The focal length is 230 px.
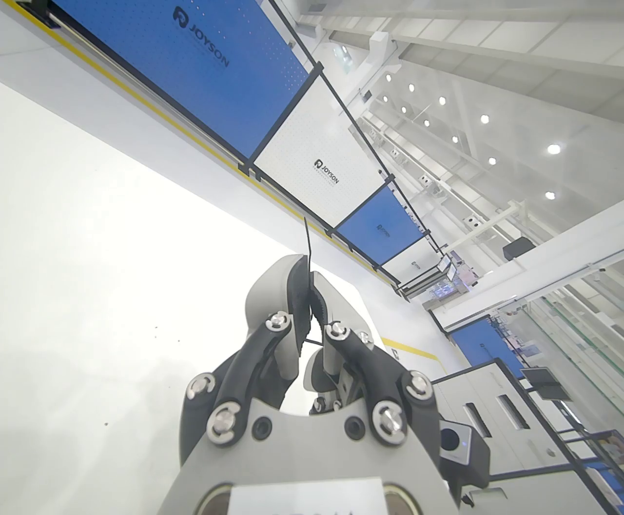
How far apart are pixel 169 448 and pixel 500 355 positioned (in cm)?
477.3

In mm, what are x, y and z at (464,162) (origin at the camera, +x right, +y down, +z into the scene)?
(3820, -2715, 5358)

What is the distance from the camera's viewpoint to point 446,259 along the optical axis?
3.141 meters

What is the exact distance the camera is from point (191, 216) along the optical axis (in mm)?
394

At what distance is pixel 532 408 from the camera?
77.1 centimetres

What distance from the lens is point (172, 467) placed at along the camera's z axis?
19.1 cm

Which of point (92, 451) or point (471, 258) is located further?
point (471, 258)

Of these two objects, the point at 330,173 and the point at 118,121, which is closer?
the point at 118,121

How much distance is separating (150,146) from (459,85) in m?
5.791

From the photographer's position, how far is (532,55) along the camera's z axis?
2947 mm

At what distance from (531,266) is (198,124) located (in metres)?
4.472

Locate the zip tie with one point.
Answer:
(307, 239)

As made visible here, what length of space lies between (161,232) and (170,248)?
0.096ft

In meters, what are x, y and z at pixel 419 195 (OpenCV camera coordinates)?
(2.945, -2.067, 5.868)

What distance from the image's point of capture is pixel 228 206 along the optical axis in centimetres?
164.5

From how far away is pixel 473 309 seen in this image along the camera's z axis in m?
3.562

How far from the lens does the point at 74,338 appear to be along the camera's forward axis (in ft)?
0.632

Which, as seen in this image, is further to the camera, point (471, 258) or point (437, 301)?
point (471, 258)
